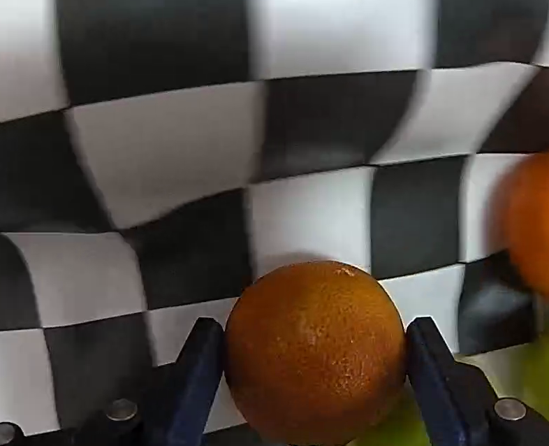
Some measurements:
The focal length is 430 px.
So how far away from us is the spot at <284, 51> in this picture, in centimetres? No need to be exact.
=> 8 centimetres
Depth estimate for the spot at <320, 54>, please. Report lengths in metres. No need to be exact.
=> 0.08 metres
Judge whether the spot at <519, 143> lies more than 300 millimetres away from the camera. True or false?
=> false
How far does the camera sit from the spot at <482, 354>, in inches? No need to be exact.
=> 5 inches
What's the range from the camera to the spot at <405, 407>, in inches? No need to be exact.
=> 4 inches
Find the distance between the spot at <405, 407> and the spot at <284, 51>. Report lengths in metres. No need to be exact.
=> 0.10 metres
